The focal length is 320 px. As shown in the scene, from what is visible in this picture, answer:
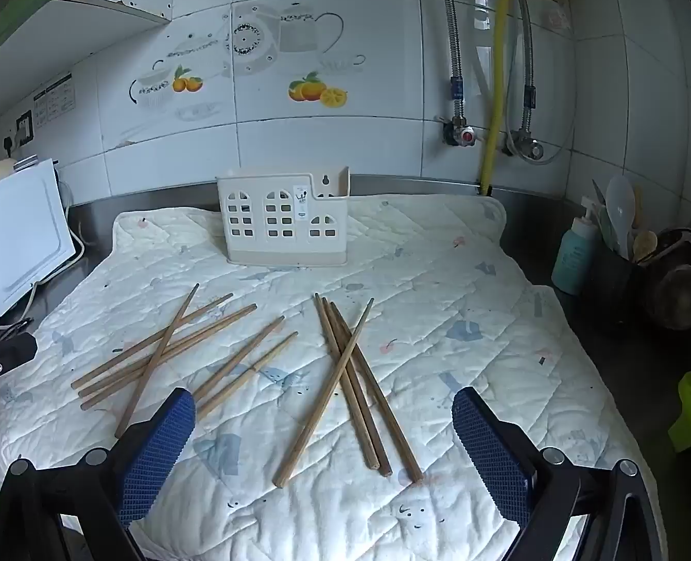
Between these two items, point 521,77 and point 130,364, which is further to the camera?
point 521,77

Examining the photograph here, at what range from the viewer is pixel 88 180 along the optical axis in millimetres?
535

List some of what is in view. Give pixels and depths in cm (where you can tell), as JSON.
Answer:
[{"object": "holder", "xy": [282, 222], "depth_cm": 44.7}, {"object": "dark utensil pot", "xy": [616, 271]}]

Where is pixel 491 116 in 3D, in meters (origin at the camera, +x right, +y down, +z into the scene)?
(0.269, -0.300, 0.479)

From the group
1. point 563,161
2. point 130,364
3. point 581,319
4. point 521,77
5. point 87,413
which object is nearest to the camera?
point 87,413

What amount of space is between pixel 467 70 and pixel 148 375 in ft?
2.148

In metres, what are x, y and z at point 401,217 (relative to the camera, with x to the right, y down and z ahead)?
(0.099, -0.111, 0.548)

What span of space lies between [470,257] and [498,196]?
0.458 ft

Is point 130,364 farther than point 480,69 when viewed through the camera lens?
No

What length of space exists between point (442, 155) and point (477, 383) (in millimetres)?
416

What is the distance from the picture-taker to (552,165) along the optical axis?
512 mm

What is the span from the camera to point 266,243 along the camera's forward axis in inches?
18.28

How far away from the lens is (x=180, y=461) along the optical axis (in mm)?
192

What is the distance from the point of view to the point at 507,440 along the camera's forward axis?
0.233 ft

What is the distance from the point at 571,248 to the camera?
1.374 ft

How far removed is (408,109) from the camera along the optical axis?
1.612 feet

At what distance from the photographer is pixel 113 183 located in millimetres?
546

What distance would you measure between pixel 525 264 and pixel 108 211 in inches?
34.45
